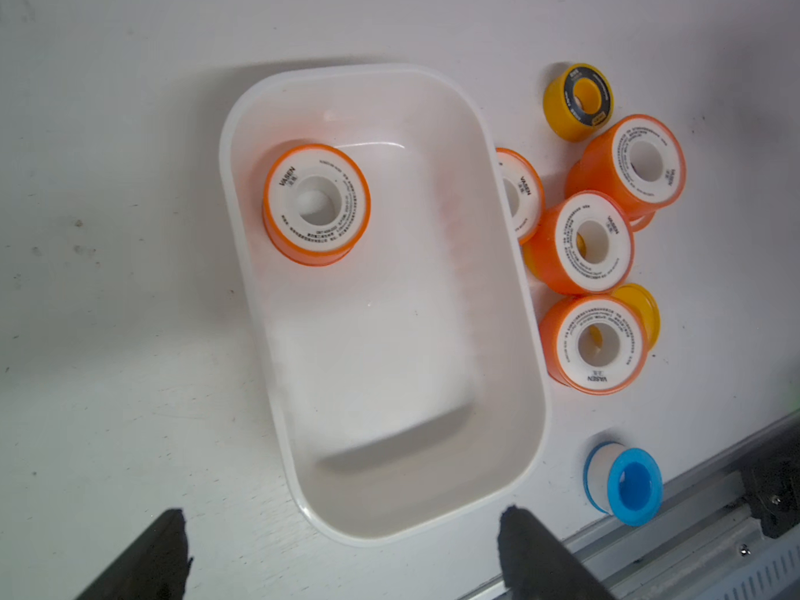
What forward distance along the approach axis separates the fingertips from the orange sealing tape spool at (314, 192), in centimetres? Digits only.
20.9
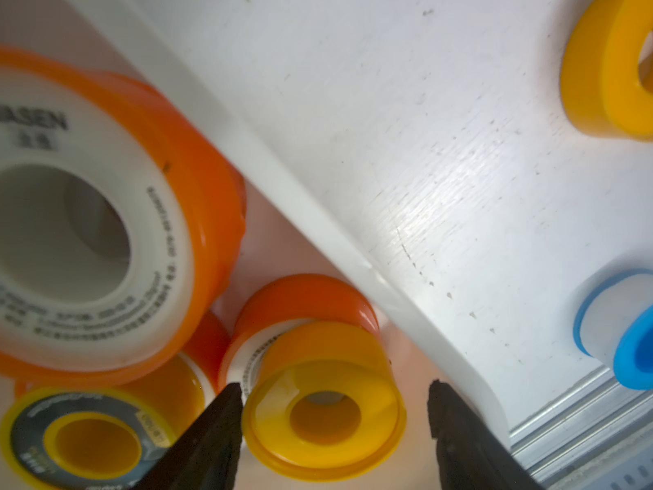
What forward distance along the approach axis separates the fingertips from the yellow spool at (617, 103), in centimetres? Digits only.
4.6
